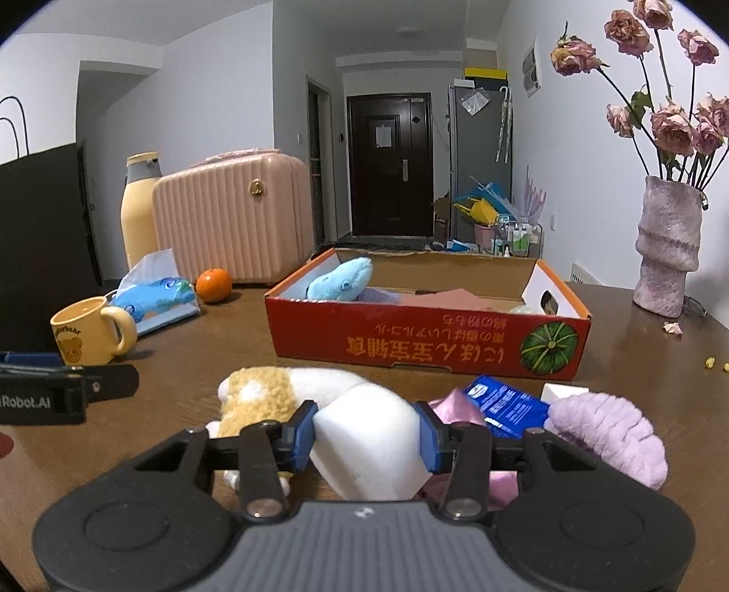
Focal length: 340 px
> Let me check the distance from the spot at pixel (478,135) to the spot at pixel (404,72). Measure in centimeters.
Approx. 221.3cm.
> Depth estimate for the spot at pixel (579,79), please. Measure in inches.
Approx. 38.1in.
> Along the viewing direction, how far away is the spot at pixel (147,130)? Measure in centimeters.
Approx. 250.2cm.
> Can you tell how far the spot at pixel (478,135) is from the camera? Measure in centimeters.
Approx. 251.1cm.
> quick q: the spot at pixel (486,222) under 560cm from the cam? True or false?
True.
